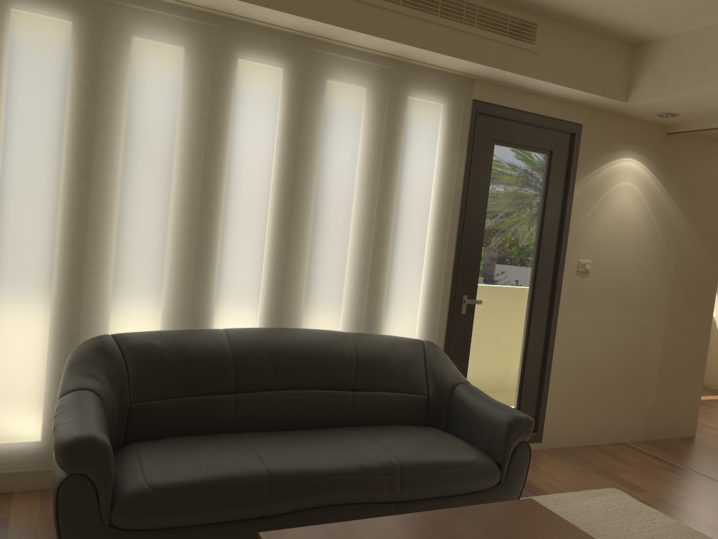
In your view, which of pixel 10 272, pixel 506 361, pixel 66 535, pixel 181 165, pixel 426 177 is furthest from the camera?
pixel 506 361

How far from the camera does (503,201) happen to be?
443 cm

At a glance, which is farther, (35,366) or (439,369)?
(439,369)

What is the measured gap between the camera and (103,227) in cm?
322

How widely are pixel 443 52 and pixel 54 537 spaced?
10.6 ft

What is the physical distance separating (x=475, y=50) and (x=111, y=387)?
2789 mm

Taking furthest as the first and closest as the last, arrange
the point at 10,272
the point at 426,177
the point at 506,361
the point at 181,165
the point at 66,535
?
the point at 506,361 > the point at 426,177 > the point at 181,165 > the point at 10,272 > the point at 66,535

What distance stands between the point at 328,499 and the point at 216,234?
1.56m

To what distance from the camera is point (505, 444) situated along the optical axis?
3.23 metres

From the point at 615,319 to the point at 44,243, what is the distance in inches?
162

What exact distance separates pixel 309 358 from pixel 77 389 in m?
1.15

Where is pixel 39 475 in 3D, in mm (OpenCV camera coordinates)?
(-1661, 1070, 3233)

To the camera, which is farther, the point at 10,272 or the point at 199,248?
the point at 199,248

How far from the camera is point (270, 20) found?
11.1 feet

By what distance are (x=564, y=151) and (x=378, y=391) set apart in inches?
91.9

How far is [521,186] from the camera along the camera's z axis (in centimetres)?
448

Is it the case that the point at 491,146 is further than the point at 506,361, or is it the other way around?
the point at 506,361

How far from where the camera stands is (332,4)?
3346 mm

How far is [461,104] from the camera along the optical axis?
410cm

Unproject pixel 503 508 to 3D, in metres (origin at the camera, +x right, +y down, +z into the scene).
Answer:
(0.57, 0.95, 2.48)

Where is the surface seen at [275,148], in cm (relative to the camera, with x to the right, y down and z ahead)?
(-48, -70, 358)

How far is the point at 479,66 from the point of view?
384 cm

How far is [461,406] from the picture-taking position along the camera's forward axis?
11.8ft
